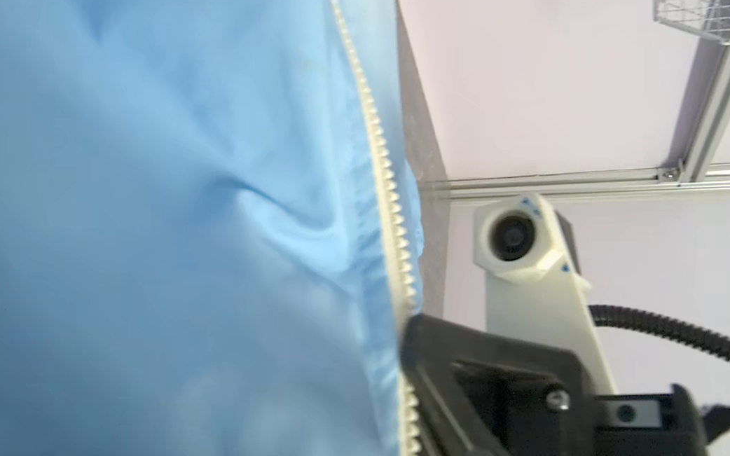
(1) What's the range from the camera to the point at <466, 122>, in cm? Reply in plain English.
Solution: Seen from the camera, the point at <466, 122> lies at a depth of 79.8 cm.
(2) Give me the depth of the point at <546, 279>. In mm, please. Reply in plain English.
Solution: In camera coordinates, the point at <546, 279> has a depth of 201 mm.
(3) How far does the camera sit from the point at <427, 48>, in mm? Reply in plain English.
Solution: The point at <427, 48> is at a depth of 674 mm.
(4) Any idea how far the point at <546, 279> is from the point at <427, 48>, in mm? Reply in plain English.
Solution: The distance separating the point at <546, 279> and the point at <427, 48> is roughly 539 mm.
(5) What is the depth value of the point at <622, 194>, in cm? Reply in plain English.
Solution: The range from the camera to the point at <622, 194> is 86.2 cm.
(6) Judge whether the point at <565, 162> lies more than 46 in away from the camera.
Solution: no
